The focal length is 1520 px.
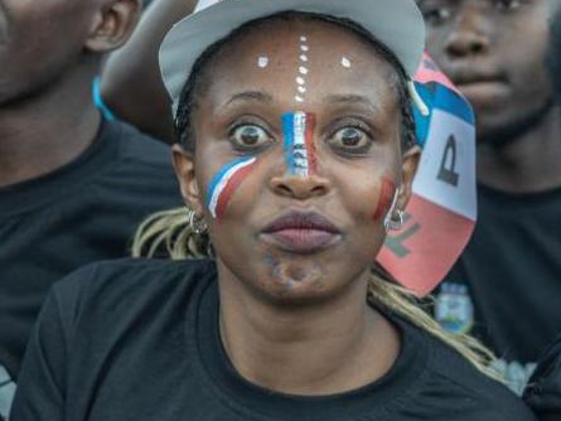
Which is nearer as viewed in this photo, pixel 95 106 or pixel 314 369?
pixel 314 369

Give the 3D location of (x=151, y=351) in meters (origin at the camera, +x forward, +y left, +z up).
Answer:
(2.35, 0.20, -0.22)

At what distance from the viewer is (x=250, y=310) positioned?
7.63 feet

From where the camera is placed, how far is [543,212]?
340 centimetres

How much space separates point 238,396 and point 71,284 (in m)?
0.38

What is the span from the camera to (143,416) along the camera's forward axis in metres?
2.27

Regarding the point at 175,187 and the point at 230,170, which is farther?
the point at 175,187

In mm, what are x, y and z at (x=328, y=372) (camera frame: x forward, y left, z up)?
(2302, -72, -244)

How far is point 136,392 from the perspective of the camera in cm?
230

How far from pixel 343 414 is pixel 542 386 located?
14.3 inches

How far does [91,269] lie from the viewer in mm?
2504

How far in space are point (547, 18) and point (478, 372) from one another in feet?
4.81

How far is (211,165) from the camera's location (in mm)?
2307

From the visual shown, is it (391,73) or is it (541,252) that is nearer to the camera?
(391,73)

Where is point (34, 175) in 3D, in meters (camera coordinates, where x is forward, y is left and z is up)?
(3.06, 0.49, 0.07)

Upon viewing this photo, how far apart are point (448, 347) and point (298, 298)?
0.31m

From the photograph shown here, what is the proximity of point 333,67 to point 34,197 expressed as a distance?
0.89 m

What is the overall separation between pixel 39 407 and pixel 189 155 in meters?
0.46

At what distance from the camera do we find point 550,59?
318 centimetres

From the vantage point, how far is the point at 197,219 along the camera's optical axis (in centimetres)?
247

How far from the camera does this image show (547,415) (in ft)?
7.72
